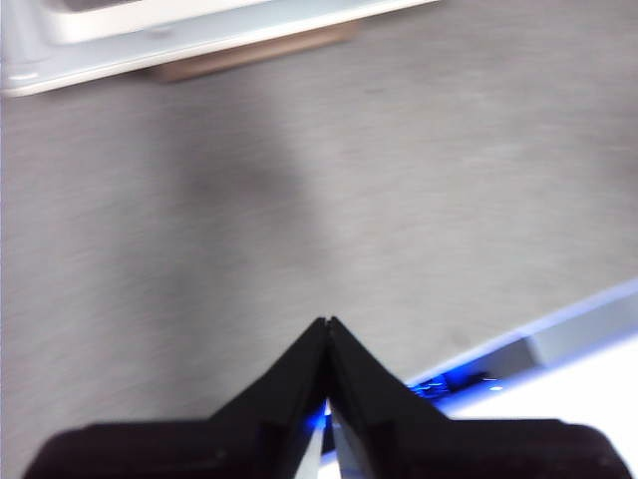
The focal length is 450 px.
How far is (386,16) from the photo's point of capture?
12.85 inches

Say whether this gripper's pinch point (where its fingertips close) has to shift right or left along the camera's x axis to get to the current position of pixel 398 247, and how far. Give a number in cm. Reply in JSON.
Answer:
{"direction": "right", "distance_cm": 4.6}

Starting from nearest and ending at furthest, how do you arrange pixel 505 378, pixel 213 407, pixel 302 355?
pixel 302 355 < pixel 213 407 < pixel 505 378

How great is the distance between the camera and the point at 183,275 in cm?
27.4

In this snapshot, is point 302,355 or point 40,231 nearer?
point 302,355

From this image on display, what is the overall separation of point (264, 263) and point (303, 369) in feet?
0.62

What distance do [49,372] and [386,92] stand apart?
272 millimetres

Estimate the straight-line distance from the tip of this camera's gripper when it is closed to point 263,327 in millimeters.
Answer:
158

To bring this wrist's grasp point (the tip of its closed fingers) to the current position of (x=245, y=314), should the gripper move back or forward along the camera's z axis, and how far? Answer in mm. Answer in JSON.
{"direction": "forward", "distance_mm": 151}

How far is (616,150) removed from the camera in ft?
1.08

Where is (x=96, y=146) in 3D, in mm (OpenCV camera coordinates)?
(-143, -58, 282)

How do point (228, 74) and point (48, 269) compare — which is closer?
point (48, 269)

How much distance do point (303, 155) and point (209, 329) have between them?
0.13 meters

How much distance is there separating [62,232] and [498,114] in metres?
0.30

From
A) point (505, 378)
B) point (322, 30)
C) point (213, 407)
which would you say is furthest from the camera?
point (322, 30)

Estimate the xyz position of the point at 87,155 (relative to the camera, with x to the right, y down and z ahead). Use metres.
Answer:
(-0.147, -0.052, 0.280)

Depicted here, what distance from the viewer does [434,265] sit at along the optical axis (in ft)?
0.97

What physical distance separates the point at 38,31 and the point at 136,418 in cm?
22.4

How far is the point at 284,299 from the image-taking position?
0.915ft

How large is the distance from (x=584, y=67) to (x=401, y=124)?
15.3cm

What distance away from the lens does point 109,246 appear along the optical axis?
27.3cm

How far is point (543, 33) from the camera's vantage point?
0.34 m

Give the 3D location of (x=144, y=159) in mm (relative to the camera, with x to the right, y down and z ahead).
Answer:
(-114, -51, 284)

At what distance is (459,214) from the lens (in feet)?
1.00

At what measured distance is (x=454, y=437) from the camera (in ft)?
0.18

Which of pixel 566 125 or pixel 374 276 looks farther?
pixel 566 125

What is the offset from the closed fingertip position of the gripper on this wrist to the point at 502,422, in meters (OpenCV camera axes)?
(0.021, -0.007, -0.067)
